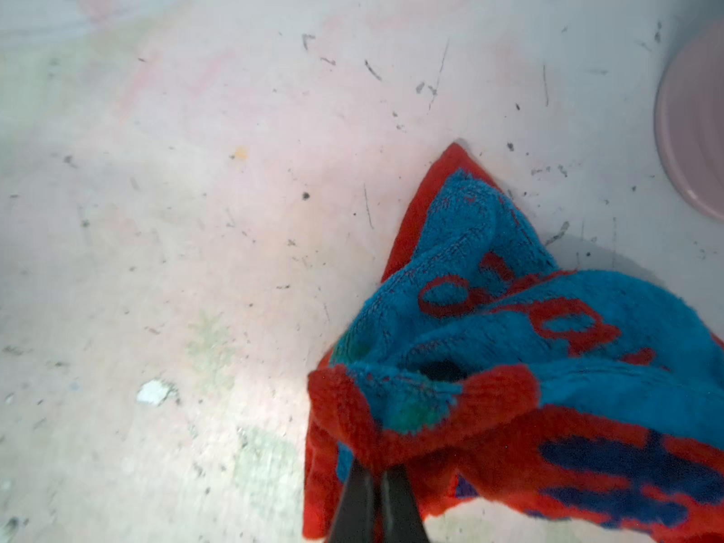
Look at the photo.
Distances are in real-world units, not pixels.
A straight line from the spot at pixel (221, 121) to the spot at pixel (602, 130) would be 174 millimetres long.
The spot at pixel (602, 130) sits 142 millimetres from the camera.
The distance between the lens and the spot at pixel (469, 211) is 128 millimetres.
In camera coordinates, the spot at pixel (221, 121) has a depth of 138 millimetres.
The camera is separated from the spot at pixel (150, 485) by 136 millimetres.
